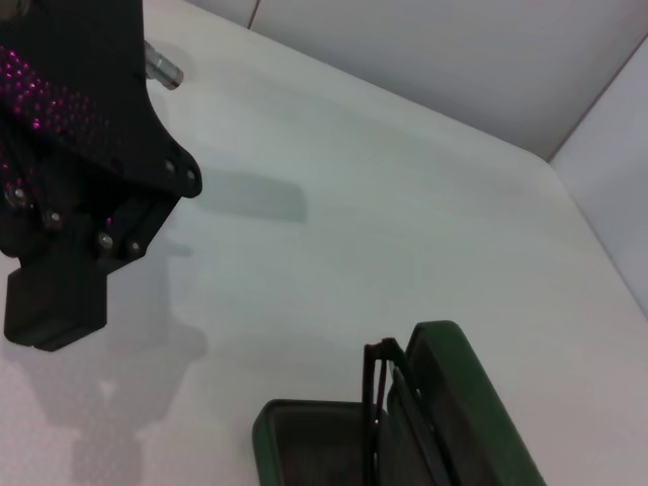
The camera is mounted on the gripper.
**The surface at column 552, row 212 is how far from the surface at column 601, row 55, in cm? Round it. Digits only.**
19

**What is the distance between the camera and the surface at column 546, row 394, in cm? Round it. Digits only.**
43

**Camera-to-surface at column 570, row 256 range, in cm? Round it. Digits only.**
61

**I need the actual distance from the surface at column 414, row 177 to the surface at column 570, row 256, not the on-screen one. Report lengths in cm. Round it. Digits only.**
18

